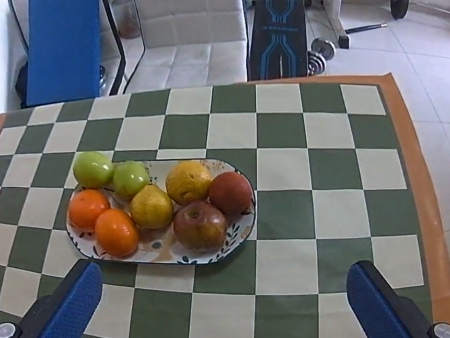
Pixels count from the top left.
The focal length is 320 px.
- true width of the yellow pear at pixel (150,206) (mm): 54
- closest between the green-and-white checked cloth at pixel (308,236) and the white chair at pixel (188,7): green-and-white checked cloth
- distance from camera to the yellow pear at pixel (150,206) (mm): 386
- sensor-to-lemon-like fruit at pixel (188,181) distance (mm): 397
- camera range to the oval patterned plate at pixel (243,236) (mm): 390
